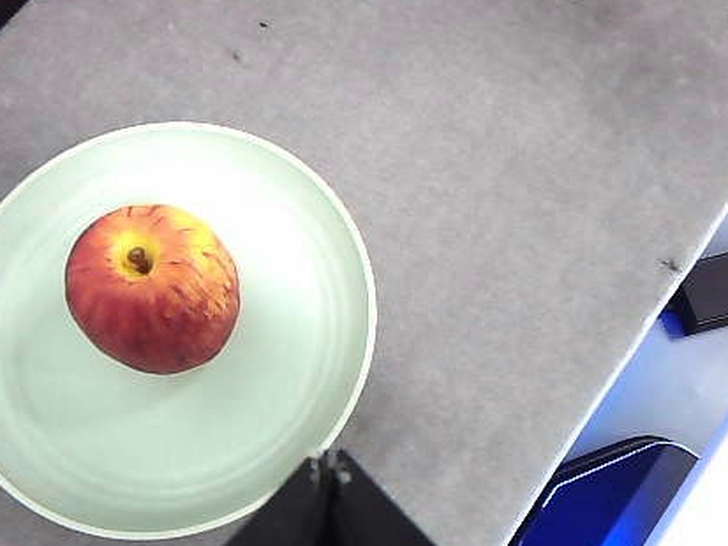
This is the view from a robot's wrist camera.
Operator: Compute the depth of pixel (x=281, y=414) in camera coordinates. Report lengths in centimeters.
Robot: Its depth is about 36.5 cm.
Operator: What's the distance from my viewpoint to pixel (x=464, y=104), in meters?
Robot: Roughly 0.423 m.
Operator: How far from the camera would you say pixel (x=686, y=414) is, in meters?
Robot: Roughly 1.087 m from the viewpoint.
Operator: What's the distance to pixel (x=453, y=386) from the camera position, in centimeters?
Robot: The depth is 37.2 cm.
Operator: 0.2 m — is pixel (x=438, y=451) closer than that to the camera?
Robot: no
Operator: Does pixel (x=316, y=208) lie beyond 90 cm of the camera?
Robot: no
